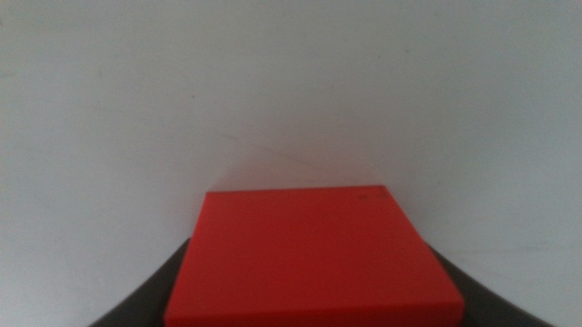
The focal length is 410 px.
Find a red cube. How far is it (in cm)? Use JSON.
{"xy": [307, 257], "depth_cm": 8.7}
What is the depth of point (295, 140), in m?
0.115
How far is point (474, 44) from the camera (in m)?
0.110
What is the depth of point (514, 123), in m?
0.118
